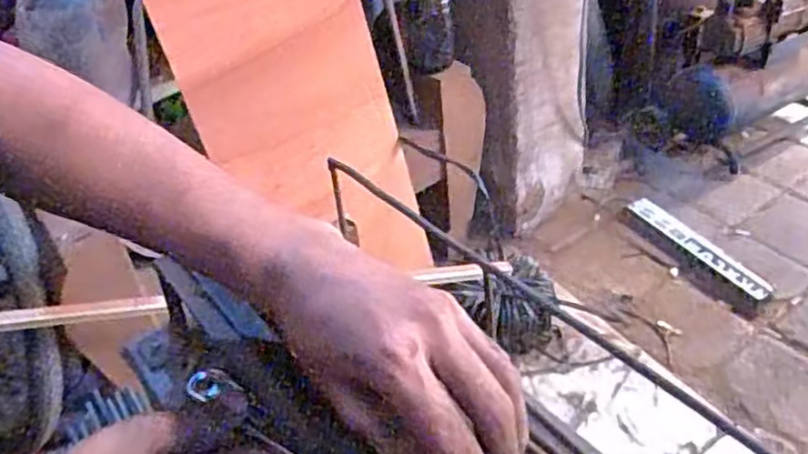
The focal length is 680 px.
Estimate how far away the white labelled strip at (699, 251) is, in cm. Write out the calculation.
Endpoints: (632, 203), (770, 298)
True size ≈ 35.5 cm
Size in pixels = √((770 - 632)² + (298 - 203)²) = 168 px
Distance from the camera = focal length · true size / size in pixels = 680 · 35.5 / 168 = 143.7 cm
